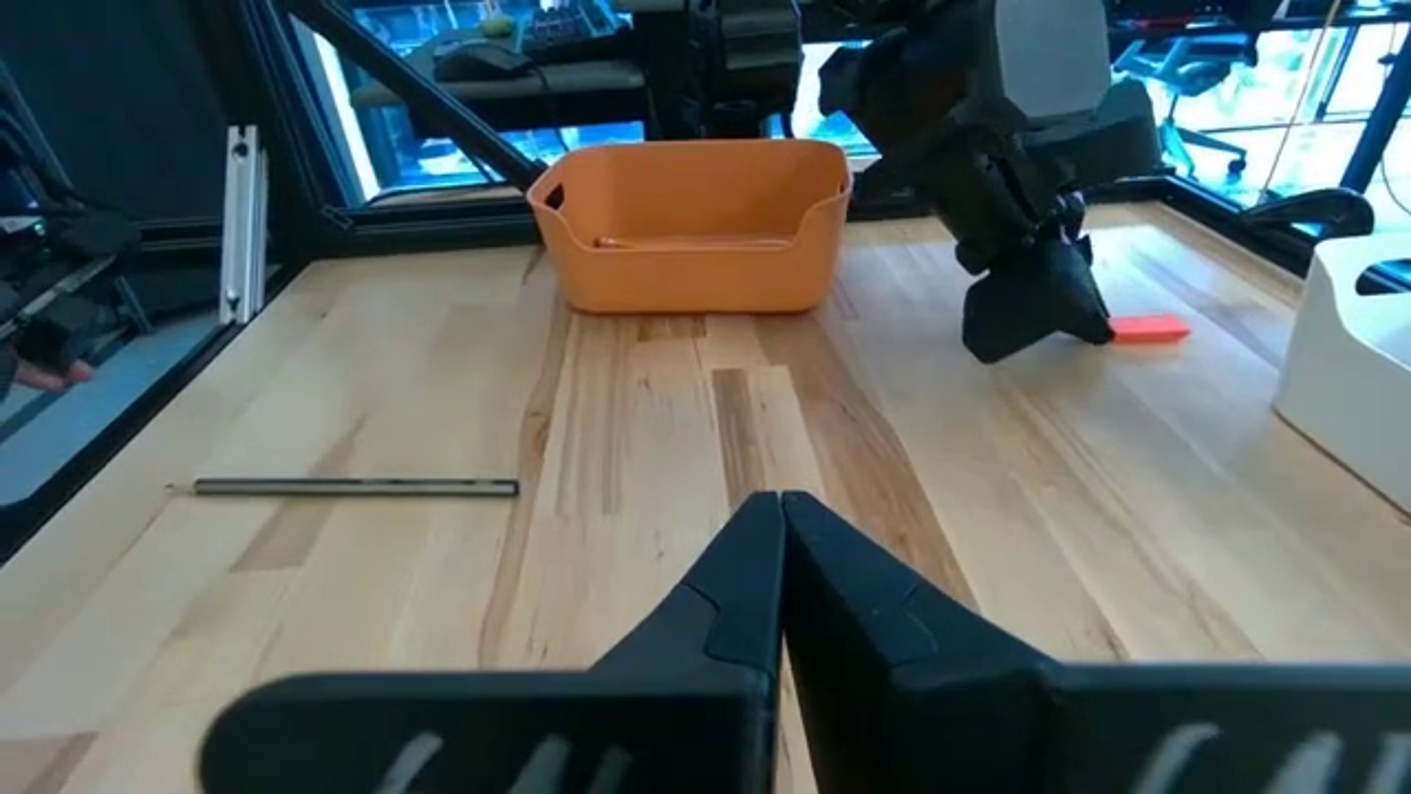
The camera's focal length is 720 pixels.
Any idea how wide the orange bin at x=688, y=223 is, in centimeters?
Around 18.4 cm, I'd say.

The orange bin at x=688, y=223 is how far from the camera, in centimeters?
It's 56.5 cm away.

